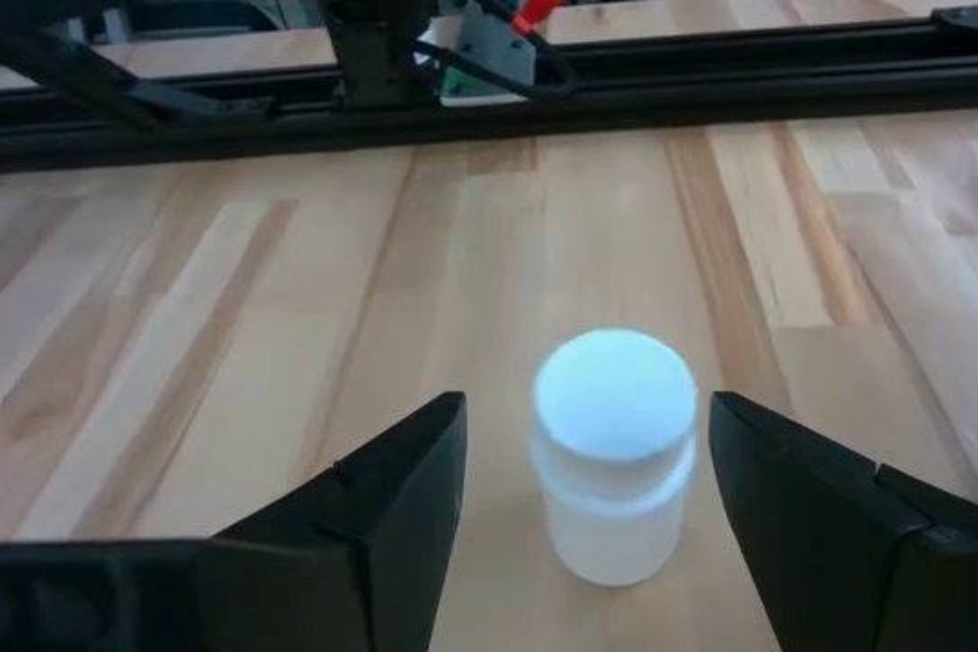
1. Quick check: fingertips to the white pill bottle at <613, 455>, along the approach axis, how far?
about 7 mm
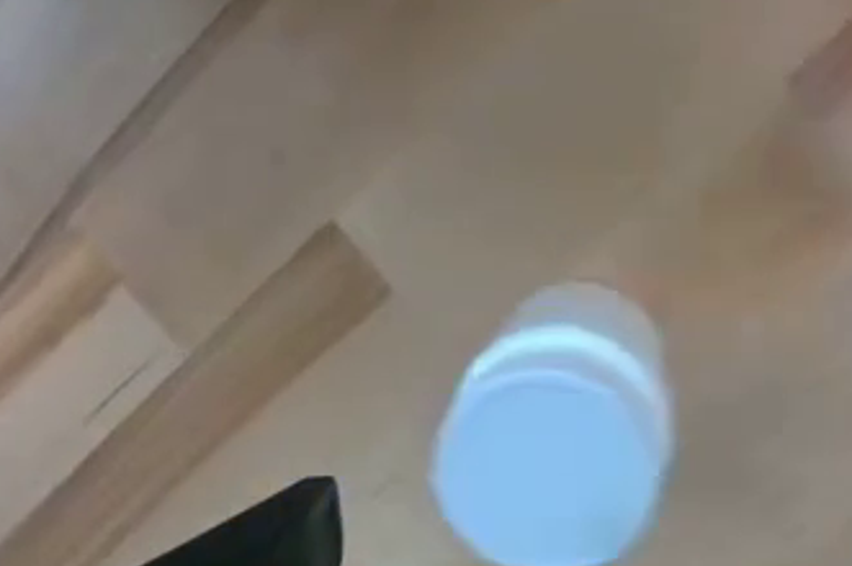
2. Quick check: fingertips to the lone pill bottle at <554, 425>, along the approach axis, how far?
about 23 mm
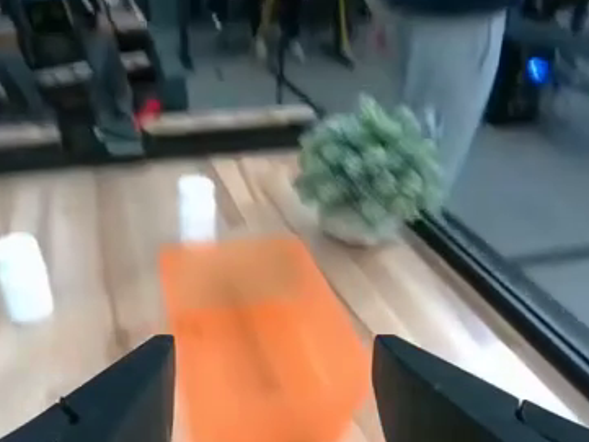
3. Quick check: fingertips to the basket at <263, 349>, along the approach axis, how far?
about 311 mm
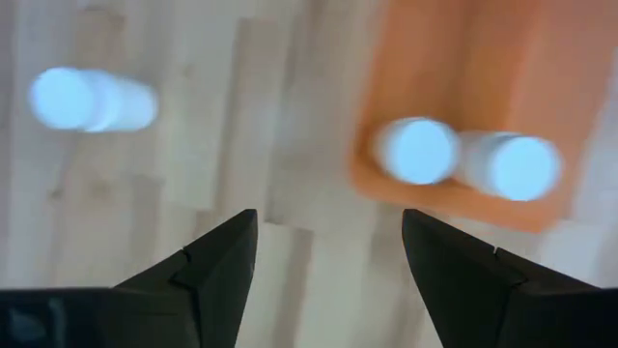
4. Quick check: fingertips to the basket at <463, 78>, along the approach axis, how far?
about 151 mm
